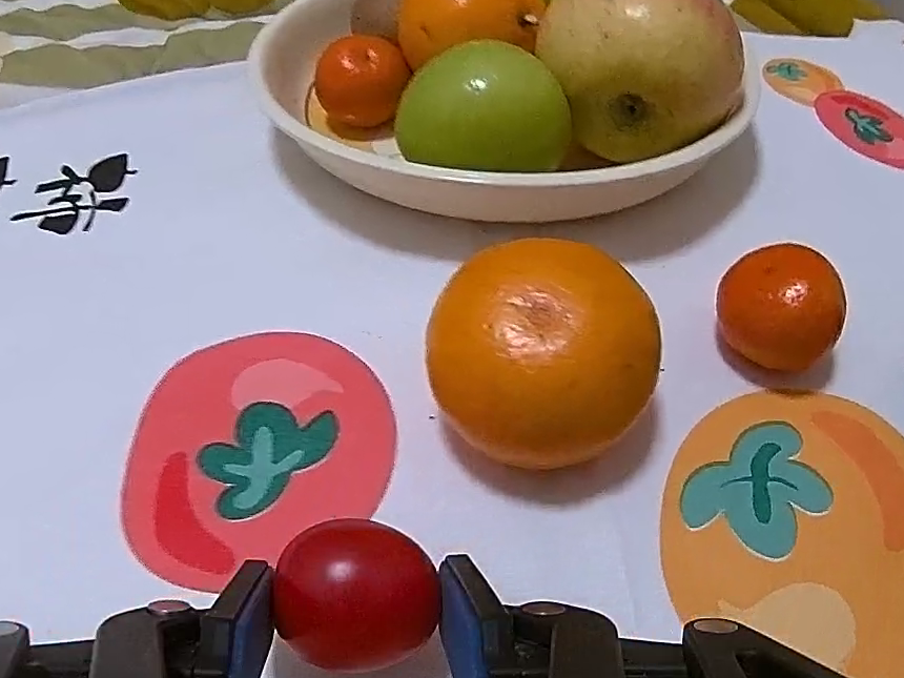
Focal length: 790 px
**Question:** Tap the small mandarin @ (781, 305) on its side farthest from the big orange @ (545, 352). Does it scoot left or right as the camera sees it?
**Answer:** Left

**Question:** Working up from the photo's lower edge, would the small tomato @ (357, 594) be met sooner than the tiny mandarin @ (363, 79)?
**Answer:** Yes

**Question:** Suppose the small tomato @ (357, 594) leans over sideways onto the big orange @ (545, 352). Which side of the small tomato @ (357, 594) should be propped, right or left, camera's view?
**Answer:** Right

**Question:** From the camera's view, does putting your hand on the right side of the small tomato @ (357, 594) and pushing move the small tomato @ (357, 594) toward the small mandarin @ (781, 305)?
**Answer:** No

